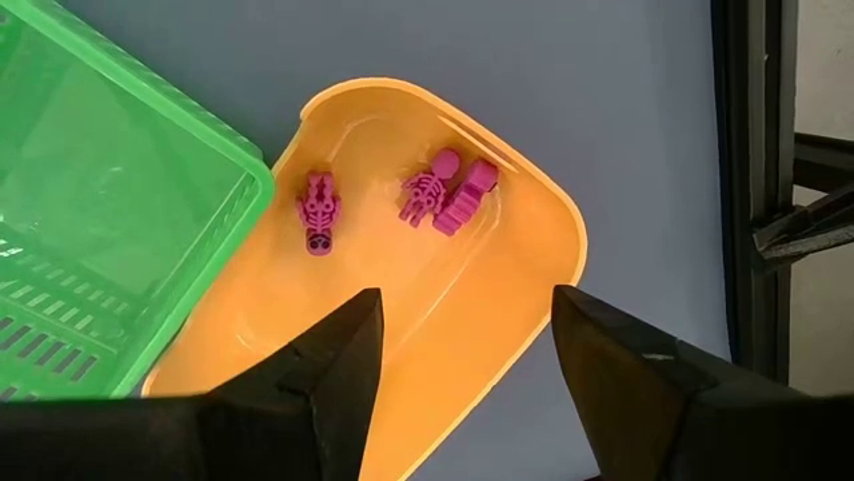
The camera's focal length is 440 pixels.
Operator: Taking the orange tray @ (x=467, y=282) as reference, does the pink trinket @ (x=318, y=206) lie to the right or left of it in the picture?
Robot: Left.
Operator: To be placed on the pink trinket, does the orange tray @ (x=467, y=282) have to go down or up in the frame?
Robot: Up.
